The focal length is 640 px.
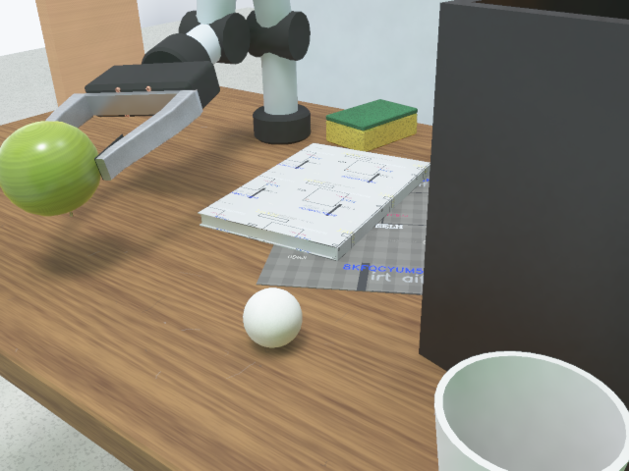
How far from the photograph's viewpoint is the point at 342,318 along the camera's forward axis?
462mm

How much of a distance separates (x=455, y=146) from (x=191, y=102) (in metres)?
0.298

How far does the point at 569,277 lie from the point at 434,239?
0.280ft

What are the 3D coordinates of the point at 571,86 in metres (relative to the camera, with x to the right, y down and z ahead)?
(0.113, -0.065, 0.281)

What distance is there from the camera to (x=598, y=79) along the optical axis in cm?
27.1

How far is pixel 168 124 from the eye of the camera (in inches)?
21.36

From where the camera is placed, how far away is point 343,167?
2.250 feet

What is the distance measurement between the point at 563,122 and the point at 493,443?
14.7cm

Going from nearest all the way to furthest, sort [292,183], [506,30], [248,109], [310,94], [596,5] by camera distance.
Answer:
[506,30] → [596,5] → [292,183] → [248,109] → [310,94]

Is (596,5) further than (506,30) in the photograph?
Yes

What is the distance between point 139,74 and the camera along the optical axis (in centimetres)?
61.6

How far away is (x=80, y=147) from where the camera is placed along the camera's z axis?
1.588 ft

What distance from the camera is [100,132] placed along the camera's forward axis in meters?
0.858

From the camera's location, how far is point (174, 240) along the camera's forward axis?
1.891 ft

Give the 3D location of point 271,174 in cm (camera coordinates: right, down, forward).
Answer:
(-4.5, -6.5, 67.4)

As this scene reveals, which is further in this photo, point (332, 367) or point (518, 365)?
point (332, 367)

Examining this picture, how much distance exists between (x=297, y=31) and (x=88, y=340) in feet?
1.491
